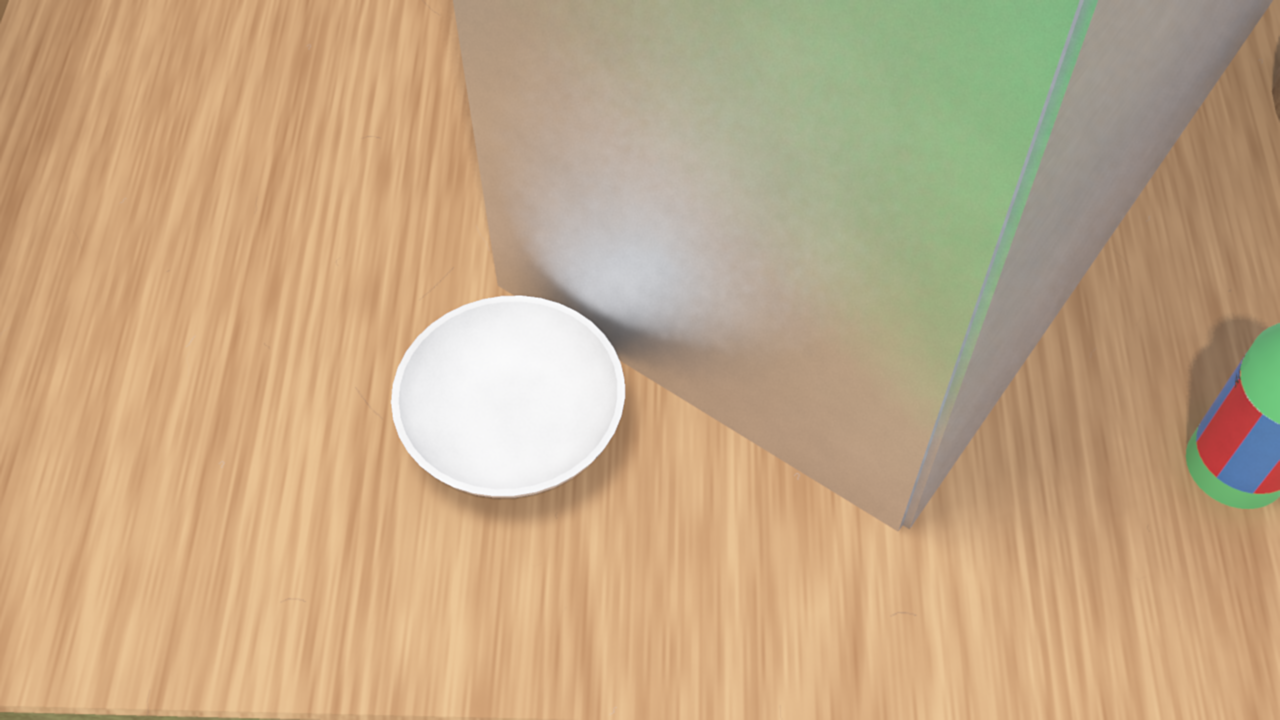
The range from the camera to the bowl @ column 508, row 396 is 658 millimetres.
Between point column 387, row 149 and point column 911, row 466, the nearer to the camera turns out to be point column 911, row 466.
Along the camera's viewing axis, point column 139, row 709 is 584 millimetres out.
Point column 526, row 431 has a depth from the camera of 648 millimetres.
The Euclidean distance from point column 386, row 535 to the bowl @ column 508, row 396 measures 86 millimetres.
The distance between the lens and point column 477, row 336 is 665 millimetres.
